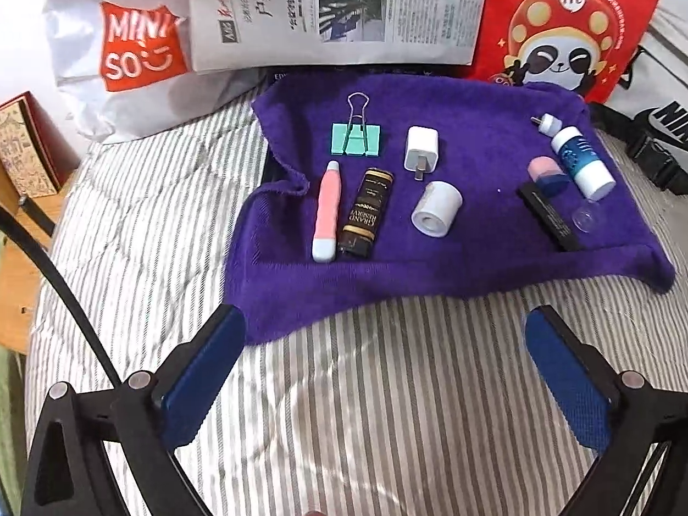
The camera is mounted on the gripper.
When the black-gold tube at (x=362, y=225) is moved to the purple towel at (x=496, y=247), does it go right or left in the photo? -> right
Looking at the picture, would you say the pink pen at (x=331, y=185) is left or right of the purple towel at (x=496, y=247)? -> left
Judging by the image, which way, down or up, should the black-gold tube at (x=362, y=225) go to reach the white charger plug at (x=423, y=140)? -> up
With the gripper fingers opening to 0.01 m, is the white cylinder at (x=435, y=212) too wide to fit between them? Yes or no? -> yes
Judging by the photo, is the white cylinder at (x=435, y=212) more to the left or more to the right than the pink pen at (x=331, y=185)? -> right
If the white charger plug at (x=423, y=140) were slid to the purple towel at (x=496, y=247), which way would it move in the image, down or up? -> down
